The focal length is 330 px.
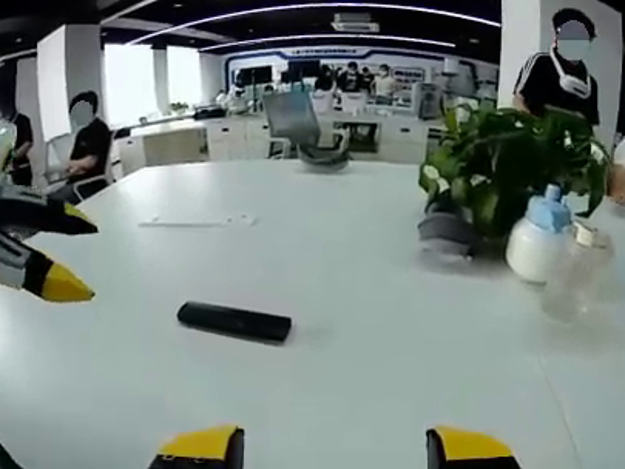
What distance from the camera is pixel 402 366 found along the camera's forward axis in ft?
1.027

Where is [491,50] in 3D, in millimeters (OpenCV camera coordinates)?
(3108, -3514, 4553)

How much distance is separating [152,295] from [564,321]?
61.3 centimetres

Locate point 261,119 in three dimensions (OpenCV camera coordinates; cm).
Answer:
(-45.2, -102.0, 271.4)

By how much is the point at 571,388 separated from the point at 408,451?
0.711 ft

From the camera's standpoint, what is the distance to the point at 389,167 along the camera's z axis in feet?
3.525

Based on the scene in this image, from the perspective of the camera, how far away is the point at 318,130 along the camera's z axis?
8.017 feet

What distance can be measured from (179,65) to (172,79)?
38.4 centimetres

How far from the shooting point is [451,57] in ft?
16.178

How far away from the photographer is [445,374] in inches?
11.72

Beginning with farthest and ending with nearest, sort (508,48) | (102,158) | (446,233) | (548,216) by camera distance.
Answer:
1. (508,48)
2. (102,158)
3. (446,233)
4. (548,216)

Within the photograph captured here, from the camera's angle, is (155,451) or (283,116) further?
(283,116)

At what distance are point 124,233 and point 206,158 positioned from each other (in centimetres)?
271.4

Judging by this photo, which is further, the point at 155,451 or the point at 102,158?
the point at 102,158

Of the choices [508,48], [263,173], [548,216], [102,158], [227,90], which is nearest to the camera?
[548,216]

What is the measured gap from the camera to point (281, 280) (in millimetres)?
471

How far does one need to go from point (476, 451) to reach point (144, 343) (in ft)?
1.272

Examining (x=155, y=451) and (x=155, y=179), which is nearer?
(x=155, y=451)

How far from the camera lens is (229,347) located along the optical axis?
0.347 meters

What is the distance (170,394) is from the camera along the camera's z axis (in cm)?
28.3

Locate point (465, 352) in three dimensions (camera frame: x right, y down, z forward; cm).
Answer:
(17.4, 13.1, 32.2)

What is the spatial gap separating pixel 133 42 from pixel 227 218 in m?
5.862

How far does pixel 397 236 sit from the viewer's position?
59.1 centimetres
